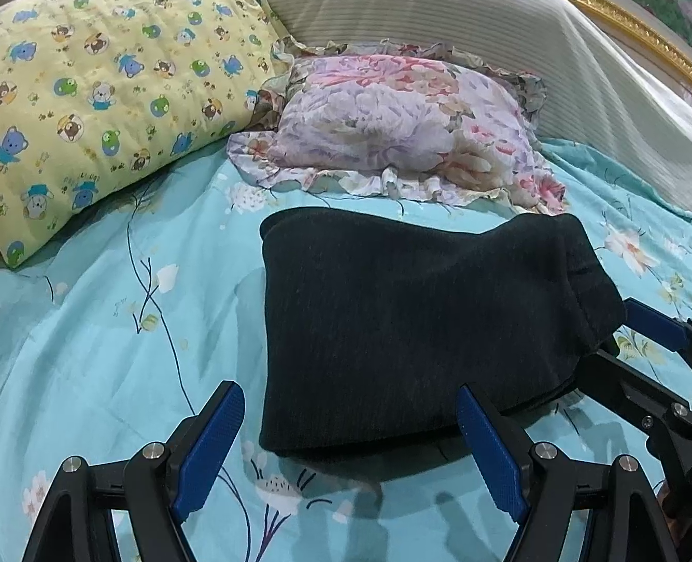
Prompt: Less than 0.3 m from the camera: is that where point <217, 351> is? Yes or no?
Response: yes

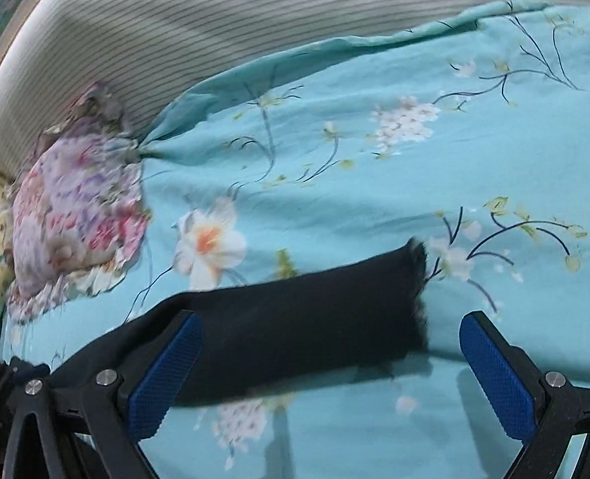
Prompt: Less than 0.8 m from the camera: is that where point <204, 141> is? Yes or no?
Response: yes

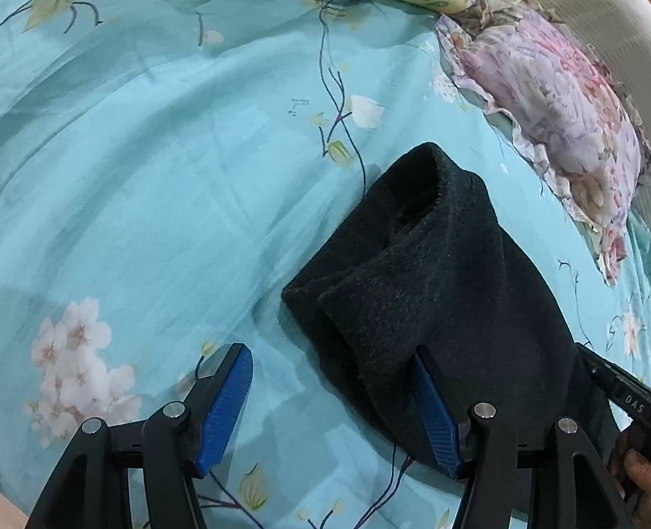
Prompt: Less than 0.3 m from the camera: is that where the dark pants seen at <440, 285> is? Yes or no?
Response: yes

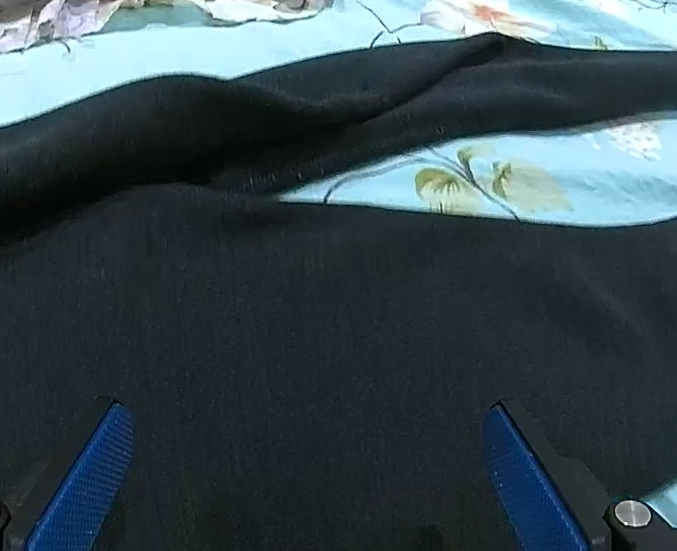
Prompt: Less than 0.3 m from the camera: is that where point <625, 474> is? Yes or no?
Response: yes

